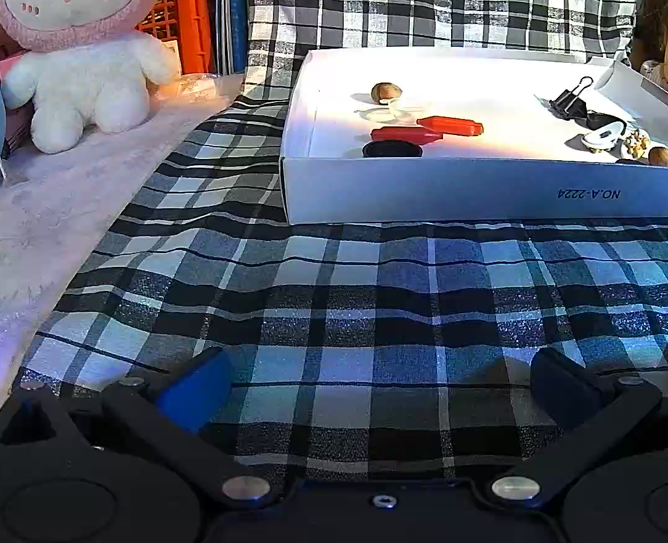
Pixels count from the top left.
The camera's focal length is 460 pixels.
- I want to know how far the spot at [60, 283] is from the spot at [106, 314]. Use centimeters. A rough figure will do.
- 5 centimeters
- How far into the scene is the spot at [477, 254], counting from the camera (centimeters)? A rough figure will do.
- 20 centimeters
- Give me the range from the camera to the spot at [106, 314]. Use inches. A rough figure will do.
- 7 inches
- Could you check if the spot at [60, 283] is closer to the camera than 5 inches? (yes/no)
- no
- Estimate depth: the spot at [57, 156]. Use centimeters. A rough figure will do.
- 32 centimeters
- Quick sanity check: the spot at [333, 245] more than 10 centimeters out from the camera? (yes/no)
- yes
